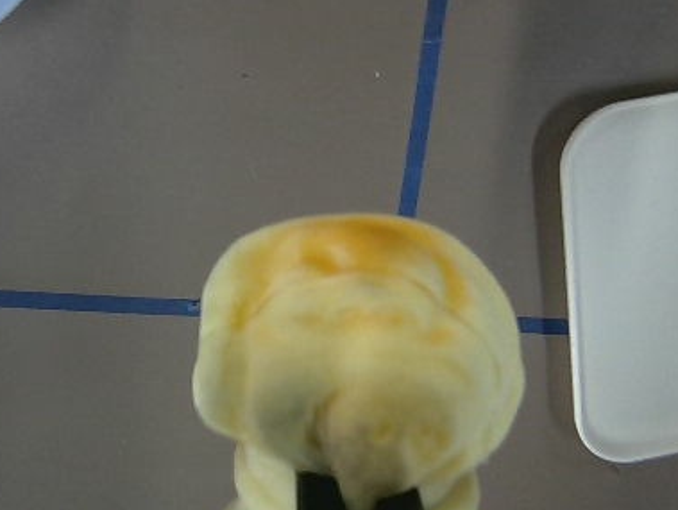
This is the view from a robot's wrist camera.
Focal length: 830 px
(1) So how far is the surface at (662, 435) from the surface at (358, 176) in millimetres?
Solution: 253
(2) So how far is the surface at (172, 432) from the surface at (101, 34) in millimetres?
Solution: 225
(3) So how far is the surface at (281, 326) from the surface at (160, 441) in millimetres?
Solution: 346
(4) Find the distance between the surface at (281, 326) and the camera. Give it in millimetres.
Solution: 157
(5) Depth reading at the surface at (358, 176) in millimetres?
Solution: 435
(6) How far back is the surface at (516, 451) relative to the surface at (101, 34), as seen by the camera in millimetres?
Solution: 124
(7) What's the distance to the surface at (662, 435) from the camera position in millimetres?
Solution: 520
